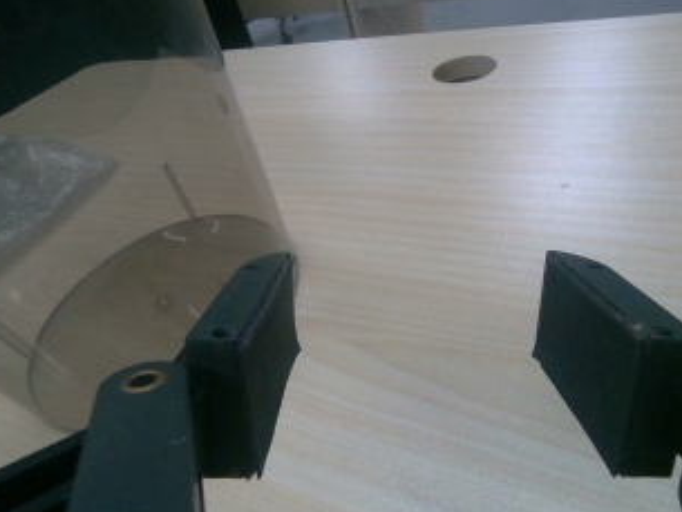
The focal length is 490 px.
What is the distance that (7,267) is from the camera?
0.15m

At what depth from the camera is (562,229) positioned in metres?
0.22

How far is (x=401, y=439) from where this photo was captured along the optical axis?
16.9 centimetres

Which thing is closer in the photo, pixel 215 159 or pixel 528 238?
pixel 215 159

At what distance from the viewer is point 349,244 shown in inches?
9.93

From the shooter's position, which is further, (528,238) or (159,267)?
(528,238)

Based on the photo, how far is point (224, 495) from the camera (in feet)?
0.57

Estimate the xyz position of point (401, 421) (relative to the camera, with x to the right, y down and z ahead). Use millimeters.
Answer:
(22, 60, 174)

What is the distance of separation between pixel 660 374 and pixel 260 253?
0.17 metres

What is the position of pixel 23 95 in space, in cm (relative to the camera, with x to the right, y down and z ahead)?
(-8.5, -4.3, 13.5)

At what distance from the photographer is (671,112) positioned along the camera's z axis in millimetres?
262

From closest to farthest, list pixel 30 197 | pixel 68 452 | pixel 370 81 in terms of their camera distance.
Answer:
pixel 68 452 < pixel 30 197 < pixel 370 81

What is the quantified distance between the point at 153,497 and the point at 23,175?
0.13 meters

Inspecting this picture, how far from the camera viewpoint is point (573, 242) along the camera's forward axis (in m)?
0.21

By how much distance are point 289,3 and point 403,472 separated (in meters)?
1.85

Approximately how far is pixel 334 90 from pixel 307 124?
0.181ft

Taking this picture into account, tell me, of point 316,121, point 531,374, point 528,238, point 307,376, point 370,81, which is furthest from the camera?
point 370,81

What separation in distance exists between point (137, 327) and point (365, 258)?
108 millimetres

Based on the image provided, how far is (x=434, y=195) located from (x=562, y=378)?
0.596 feet

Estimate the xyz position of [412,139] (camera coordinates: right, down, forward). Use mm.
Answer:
(47, -76, 313)

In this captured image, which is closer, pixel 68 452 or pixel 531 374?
pixel 68 452

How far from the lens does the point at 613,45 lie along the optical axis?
13.32 inches

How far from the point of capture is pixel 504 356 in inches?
7.12
